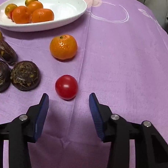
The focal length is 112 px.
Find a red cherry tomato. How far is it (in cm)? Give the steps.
Pixel: (66, 86)
Edges: (61, 98), (72, 76)
Span in the image = √((72 - 61)² + (98 - 76)²) = 25 px
Real span ≈ 2.9 cm
Depth = focal length × real span / span in the image = 112 × 2.9 / 25 = 13.0 cm
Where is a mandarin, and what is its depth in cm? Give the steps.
Pixel: (63, 47)
Edges: (50, 50), (77, 44)
Span in the image = √((77 - 50)² + (50 - 44)²) = 28 px
Real span ≈ 4.3 cm
Depth = focal length × real span / span in the image = 112 × 4.3 / 28 = 17.2 cm
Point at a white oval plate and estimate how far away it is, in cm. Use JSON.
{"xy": [71, 9], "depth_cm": 28.4}
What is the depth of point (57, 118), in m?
0.12
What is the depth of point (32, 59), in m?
0.17
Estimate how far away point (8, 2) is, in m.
0.27
